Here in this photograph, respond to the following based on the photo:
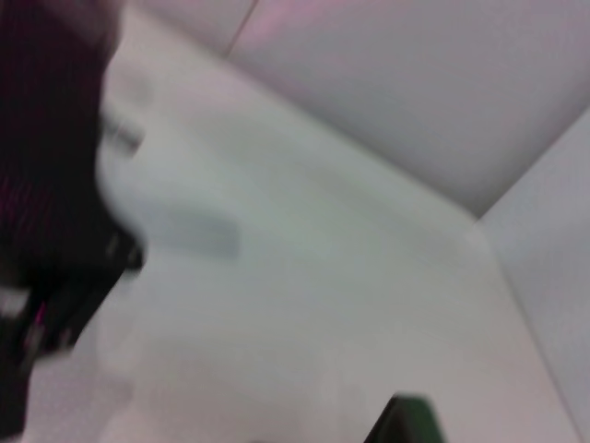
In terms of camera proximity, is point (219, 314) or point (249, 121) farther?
point (249, 121)

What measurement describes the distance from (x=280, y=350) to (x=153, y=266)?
0.10 meters

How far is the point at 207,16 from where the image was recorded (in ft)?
1.95

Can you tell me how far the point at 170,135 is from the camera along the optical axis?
490 mm

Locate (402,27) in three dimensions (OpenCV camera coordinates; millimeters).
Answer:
(110, -214, 615)

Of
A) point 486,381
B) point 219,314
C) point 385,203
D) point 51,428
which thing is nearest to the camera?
point 51,428

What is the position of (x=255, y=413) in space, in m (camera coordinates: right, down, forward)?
(-0.026, 0.110, 0.323)

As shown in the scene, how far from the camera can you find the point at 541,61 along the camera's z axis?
0.65m

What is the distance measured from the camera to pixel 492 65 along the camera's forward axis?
65.0 centimetres

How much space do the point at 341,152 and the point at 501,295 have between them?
0.26 meters

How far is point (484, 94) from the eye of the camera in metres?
0.67

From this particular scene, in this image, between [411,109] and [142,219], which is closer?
[142,219]

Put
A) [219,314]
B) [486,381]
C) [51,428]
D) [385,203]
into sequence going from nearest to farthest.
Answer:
[51,428] → [219,314] → [486,381] → [385,203]

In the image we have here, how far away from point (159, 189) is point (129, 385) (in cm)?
17.3

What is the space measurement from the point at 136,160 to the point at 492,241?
46.1cm

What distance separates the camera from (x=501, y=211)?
70.9 centimetres

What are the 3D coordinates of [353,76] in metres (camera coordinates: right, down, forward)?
(0.060, -0.169, 0.643)

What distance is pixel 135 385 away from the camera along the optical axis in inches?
11.54

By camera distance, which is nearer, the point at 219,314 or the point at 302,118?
the point at 219,314

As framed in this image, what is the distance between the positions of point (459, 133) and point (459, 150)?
0.03m

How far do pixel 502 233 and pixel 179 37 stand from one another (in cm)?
44.1

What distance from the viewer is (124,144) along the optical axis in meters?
0.44

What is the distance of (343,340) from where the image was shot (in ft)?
1.38
